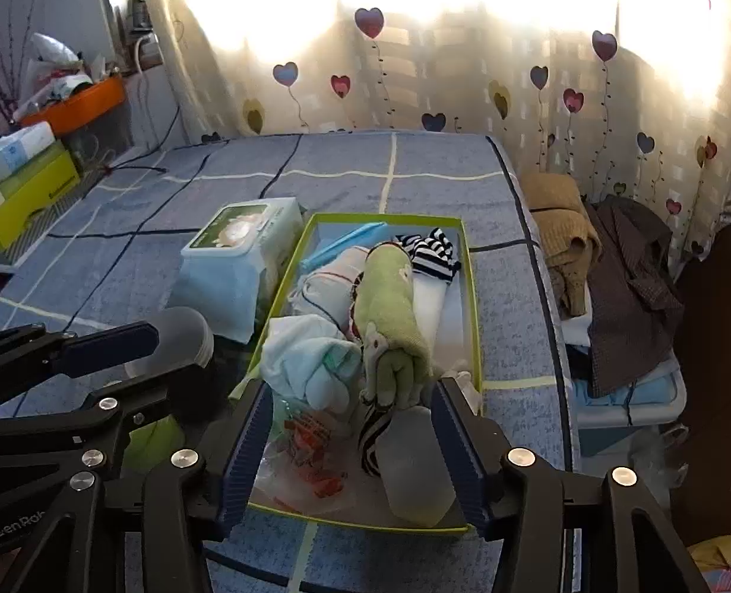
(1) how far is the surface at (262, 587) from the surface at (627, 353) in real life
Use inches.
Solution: 26.6 in
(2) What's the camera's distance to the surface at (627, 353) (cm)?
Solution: Roughly 54.8 cm from the viewpoint.
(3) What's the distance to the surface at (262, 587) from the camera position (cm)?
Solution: Approximately 16.1 cm.
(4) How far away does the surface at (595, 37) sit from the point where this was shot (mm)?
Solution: Roughly 467 mm from the viewpoint.
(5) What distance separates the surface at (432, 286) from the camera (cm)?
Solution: The camera is 29.9 cm from the surface at (432, 286).
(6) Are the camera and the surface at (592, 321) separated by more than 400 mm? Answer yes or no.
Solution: yes
